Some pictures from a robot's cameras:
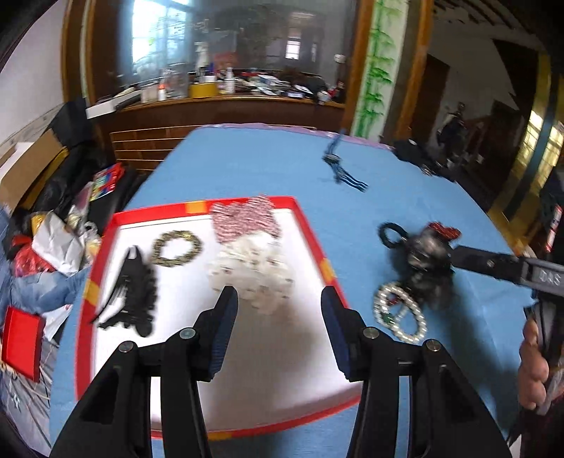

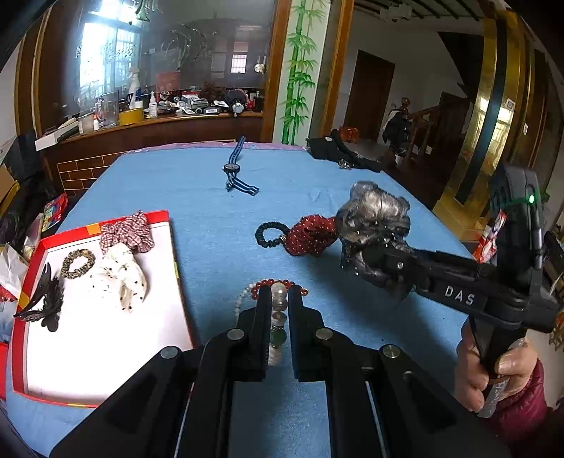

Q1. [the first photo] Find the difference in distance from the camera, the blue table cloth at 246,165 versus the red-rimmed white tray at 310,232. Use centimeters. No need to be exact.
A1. 16 cm

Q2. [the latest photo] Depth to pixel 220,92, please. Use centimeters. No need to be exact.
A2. 71 cm

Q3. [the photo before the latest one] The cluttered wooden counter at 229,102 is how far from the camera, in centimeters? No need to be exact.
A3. 66 cm

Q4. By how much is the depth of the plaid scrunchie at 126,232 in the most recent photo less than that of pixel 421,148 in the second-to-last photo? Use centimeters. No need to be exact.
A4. 32 cm

